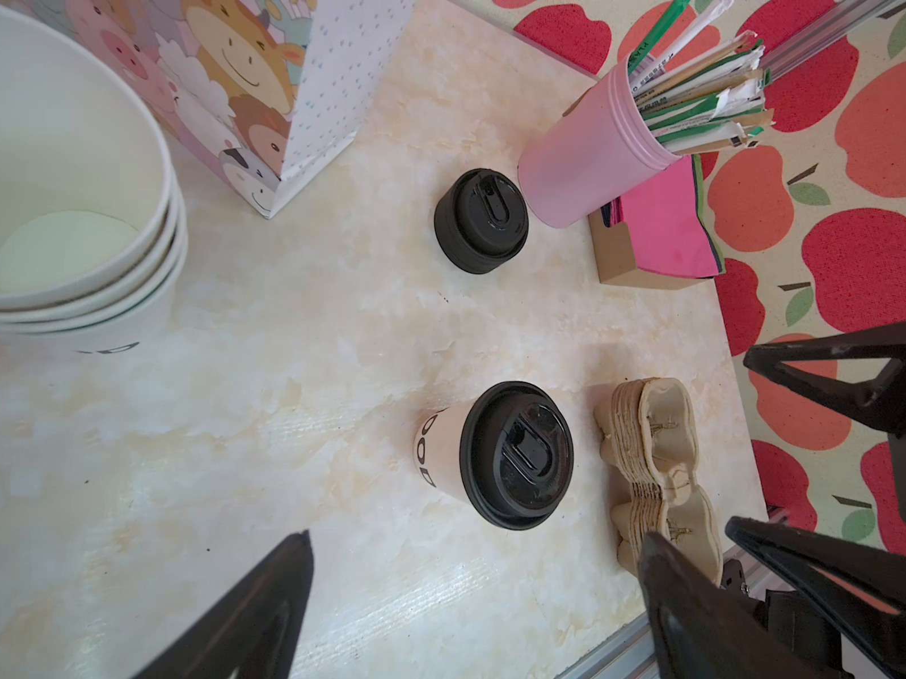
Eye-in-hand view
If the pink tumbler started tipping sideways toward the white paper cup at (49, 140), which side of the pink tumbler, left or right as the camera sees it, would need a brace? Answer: Left
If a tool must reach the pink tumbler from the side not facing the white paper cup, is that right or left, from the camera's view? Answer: Right
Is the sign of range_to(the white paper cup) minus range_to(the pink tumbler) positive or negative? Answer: Negative
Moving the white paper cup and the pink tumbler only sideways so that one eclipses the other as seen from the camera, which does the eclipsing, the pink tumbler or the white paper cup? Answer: The white paper cup
